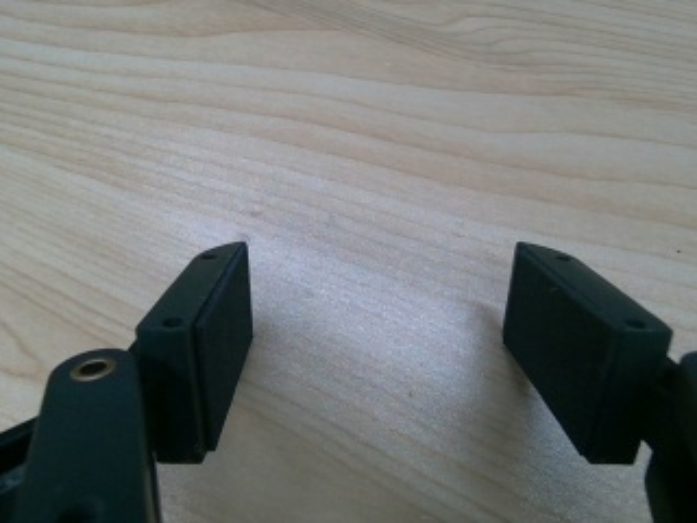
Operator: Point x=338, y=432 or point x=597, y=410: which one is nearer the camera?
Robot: It's point x=597, y=410.
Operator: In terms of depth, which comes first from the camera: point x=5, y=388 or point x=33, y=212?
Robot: Point x=5, y=388 is nearer.
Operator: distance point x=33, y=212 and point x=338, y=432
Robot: Just about 3.8 inches.
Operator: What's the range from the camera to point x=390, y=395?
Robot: It's about 4.0 inches away.
